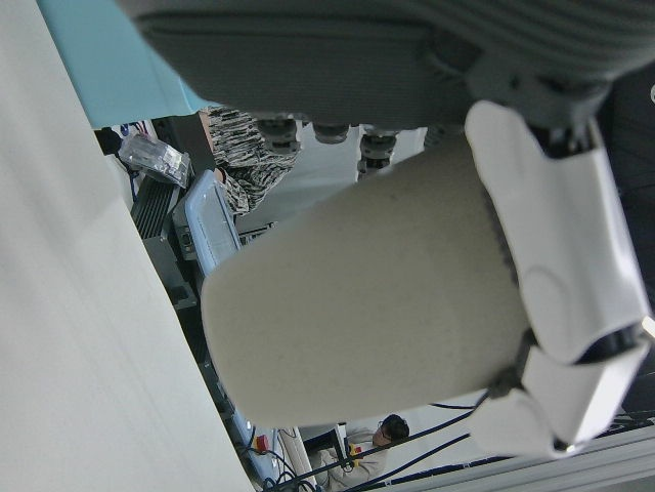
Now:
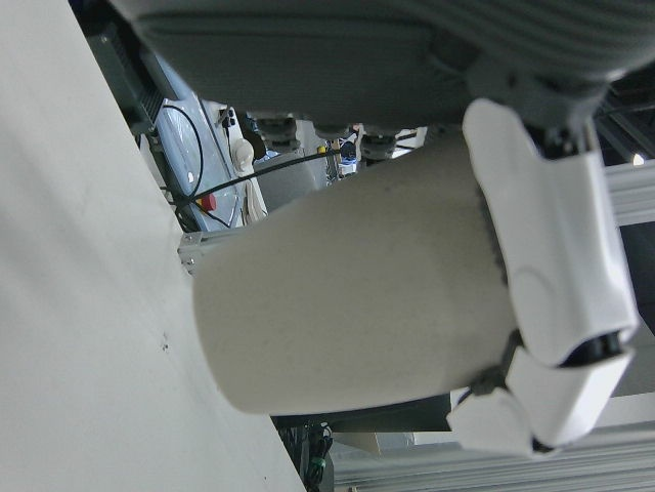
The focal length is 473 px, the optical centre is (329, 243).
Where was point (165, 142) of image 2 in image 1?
[233, 407]
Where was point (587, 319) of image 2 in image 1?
moved
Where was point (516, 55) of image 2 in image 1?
on the gripper
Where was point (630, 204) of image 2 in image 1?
[634, 467]
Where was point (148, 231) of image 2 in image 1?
out of view
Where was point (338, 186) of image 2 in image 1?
moved
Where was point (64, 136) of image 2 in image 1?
out of view
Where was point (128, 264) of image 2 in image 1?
out of view
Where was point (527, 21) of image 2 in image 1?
on the gripper
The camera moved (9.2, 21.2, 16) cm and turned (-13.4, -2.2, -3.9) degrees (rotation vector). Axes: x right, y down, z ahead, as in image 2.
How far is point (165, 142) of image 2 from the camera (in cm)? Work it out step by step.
Same point in image 1: (233, 407)
Lens distortion: small
Corrected for the turn = (233, 407) rotated by (13.4, 2.2, 3.9) degrees = (249, 284)
Parallax in y = 284 - 142 = 142 px
Pixels from centre = 284 - 243 = 41 px
Depth = (focal length * move down - pixels from centre * move ahead) / parallax = (473 * 21.2 - 41 * 16) / 142 = (10027.6 - 656) / 142 = 9371.6 / 142 = 66.0 cm
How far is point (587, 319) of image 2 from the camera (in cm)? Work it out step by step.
Same point in image 1: it moved, so can't triangulate
Depth by eye ≈ 7.3 cm
